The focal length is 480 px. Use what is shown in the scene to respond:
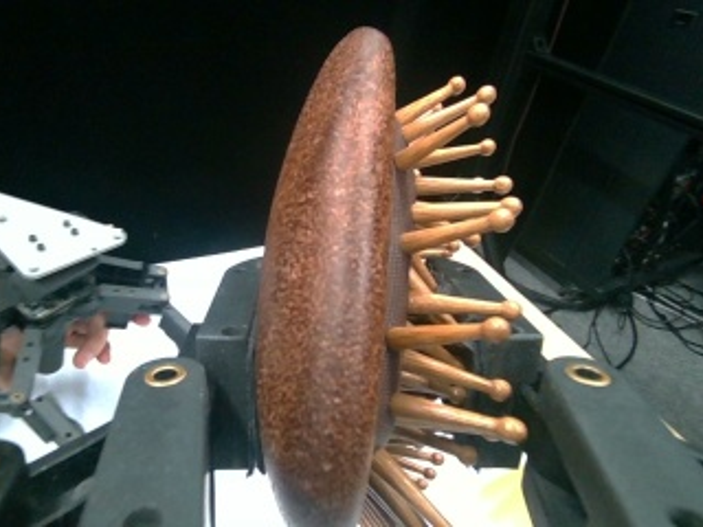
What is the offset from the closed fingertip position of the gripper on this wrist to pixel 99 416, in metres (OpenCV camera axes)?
(-0.209, 0.120, 0.267)

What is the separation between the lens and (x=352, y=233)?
2.56 inches

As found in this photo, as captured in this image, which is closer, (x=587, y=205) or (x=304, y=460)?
(x=304, y=460)

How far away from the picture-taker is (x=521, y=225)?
5.589ft

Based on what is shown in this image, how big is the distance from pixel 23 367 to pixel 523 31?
53.98 inches

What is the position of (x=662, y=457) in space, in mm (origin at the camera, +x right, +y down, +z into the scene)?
(36, 22, 58)

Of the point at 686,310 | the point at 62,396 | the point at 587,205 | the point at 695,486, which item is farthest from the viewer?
the point at 686,310

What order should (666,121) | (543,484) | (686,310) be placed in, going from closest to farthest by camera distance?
1. (543,484)
2. (666,121)
3. (686,310)

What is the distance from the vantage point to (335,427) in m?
0.060

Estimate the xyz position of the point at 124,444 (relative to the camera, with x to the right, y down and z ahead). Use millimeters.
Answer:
(-27, 22, 55)

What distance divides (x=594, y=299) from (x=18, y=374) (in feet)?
5.616

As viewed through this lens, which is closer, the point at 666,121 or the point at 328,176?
the point at 328,176

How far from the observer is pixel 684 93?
51.25 inches

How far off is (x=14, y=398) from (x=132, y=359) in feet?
0.555

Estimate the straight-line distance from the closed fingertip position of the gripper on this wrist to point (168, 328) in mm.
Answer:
263

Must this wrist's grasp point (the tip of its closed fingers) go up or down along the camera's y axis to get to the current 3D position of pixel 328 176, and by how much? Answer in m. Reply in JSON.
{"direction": "up", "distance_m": 0.021}

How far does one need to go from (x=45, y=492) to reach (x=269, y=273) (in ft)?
0.135

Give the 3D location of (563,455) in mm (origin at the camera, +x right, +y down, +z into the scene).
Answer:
(28, 26, 66)

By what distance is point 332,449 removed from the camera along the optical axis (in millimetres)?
60

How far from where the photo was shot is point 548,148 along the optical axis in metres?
1.522

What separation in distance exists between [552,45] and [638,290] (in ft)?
3.059

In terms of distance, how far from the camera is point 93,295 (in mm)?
300

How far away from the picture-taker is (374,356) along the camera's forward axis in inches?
2.49

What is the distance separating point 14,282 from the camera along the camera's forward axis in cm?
26.7

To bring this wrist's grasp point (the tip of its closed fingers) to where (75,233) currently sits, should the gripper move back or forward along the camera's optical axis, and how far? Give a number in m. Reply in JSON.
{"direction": "forward", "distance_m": 0.151}

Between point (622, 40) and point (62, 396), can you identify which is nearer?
point (62, 396)
